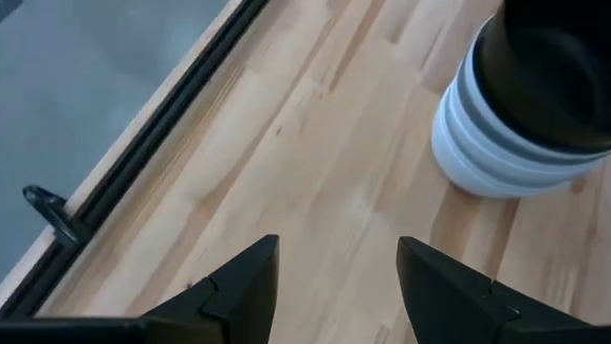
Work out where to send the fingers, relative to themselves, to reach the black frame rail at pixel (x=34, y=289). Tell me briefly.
The fingertips need to go 273 millimetres left, 138 millimetres down and 170 millimetres forward.
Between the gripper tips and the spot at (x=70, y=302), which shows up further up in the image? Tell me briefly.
The gripper tips are further up in the image.
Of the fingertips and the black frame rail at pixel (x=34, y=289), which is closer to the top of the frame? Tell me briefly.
The fingertips are nearer the top of the frame than the black frame rail at pixel (x=34, y=289).
